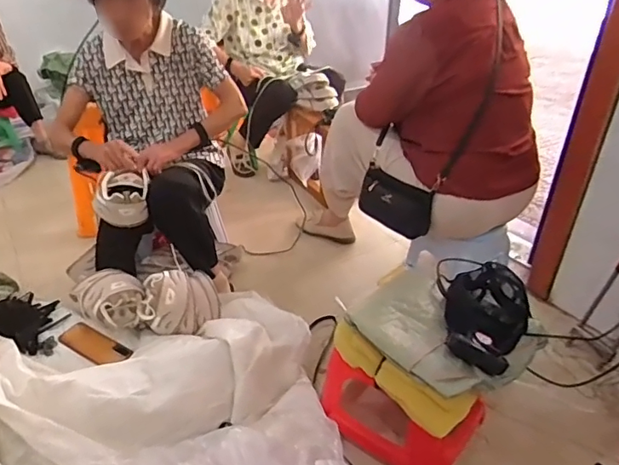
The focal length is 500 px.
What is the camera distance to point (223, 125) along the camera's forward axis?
54.98 inches

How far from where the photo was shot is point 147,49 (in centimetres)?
137.4

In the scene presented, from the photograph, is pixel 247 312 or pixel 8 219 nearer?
pixel 247 312

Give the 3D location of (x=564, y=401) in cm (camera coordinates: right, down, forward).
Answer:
(62.7, 41.9, 127.8)

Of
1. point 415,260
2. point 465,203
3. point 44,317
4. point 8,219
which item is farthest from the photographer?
point 8,219

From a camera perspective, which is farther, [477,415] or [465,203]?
[465,203]

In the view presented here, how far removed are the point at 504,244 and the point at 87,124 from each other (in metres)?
1.663

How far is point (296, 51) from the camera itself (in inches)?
94.18

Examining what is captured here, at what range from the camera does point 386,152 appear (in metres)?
1.496

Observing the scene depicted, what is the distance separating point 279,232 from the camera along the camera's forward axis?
2.034 metres

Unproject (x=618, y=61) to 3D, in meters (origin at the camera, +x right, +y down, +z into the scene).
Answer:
(0.700, -0.388, 1.220)

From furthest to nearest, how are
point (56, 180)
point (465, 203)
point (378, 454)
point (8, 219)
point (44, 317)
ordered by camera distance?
point (56, 180) > point (8, 219) > point (465, 203) > point (44, 317) > point (378, 454)

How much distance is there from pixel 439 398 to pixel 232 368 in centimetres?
44.4

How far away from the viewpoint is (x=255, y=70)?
223.1 centimetres

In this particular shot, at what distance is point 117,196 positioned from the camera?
1.162 meters

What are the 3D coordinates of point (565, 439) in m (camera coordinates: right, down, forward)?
(0.603, 0.491, 1.223)

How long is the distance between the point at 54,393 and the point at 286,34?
1.935 metres

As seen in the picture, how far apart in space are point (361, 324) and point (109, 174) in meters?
0.711

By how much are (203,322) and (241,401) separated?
0.220 metres

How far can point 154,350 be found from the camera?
1.047 metres

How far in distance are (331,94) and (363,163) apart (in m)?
0.649

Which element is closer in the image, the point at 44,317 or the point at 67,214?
the point at 44,317

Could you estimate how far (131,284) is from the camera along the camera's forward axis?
3.783 feet
